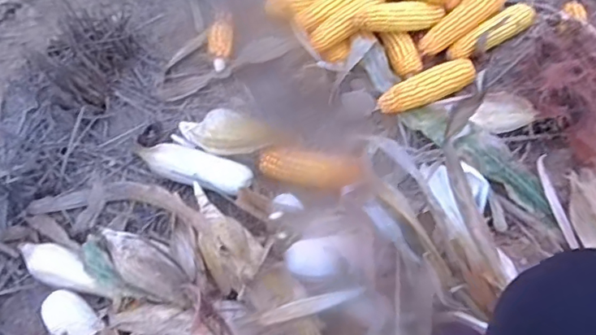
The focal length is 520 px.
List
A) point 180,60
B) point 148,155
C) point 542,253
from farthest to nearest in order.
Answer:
point 180,60 > point 148,155 > point 542,253

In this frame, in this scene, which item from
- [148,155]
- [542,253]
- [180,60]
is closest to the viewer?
[542,253]

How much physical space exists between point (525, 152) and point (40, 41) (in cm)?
80.7

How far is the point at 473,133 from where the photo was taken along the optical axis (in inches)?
31.99

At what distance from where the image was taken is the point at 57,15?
2.663 feet

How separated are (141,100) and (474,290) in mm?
630

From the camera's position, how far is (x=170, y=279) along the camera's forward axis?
2.205 ft

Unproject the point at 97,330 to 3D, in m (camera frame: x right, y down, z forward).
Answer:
(-0.262, 0.213, 0.676)

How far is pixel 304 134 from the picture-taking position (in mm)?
926

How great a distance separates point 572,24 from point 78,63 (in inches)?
33.26

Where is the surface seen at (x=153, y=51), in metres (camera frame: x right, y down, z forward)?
(-0.271, -0.216, 0.964)

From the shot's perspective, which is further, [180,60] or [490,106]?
[180,60]

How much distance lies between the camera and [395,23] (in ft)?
3.01

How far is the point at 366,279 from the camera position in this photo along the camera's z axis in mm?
713

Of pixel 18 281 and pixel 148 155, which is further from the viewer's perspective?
pixel 148 155

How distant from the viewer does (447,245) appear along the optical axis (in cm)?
72.9

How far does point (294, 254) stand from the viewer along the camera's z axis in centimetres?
69.4

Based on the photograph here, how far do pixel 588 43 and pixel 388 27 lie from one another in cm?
32.7

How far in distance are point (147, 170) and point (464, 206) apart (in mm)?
518

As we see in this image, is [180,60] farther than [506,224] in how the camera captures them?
Yes

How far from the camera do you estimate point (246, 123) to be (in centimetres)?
80.3

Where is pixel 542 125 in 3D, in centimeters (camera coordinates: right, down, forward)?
(38.7, -6.6, 81.9)

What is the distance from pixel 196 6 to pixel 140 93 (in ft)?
0.72
